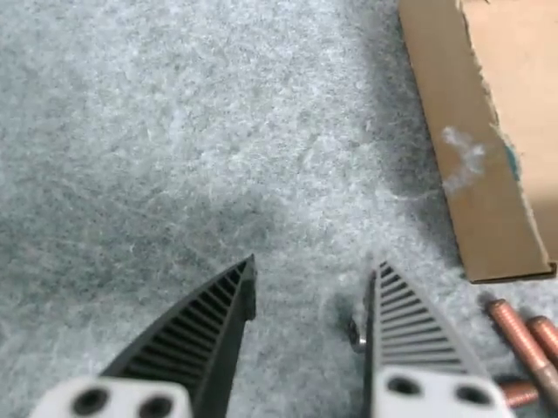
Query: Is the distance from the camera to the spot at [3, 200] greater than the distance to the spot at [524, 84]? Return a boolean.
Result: false
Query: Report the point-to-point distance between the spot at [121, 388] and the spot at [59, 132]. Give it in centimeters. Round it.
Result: 14 cm
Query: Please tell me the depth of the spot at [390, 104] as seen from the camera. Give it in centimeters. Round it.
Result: 19 cm
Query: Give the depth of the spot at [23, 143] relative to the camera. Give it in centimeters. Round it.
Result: 17 cm
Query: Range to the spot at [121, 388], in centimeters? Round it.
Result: 7 cm
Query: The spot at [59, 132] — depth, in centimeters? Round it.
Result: 18 cm
